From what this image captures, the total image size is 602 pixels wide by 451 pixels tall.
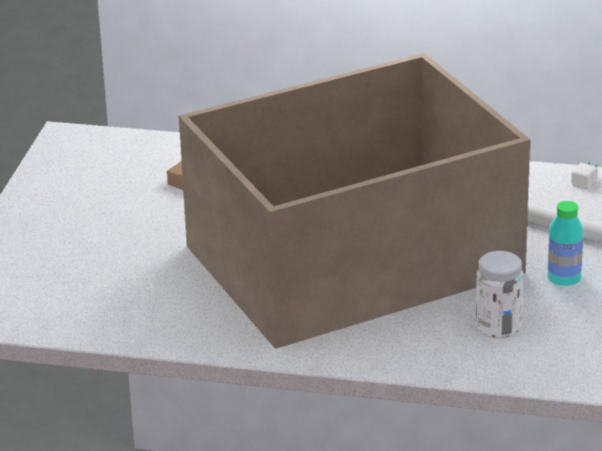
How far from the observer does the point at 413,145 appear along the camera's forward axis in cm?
325.6

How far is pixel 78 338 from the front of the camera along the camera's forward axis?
2967 millimetres

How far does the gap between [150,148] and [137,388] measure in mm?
901

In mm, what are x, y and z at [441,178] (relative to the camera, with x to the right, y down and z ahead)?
(192, -64, 2926)

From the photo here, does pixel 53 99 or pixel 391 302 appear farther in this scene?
pixel 53 99

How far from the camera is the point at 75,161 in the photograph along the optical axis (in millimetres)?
3388

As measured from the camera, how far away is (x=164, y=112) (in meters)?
3.851

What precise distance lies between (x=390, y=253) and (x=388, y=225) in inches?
1.77

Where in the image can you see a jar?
(499,294)

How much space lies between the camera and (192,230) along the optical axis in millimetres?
3122

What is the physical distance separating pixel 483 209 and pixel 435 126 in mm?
254

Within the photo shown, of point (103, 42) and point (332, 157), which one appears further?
point (103, 42)

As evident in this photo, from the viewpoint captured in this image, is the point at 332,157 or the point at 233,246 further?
the point at 332,157

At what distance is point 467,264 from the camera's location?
3022 mm

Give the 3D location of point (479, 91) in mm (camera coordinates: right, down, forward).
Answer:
(307, -231, 3696)

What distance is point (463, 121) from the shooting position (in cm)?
311.5

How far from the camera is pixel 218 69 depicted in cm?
378.1

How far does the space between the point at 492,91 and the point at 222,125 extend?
2.494 ft
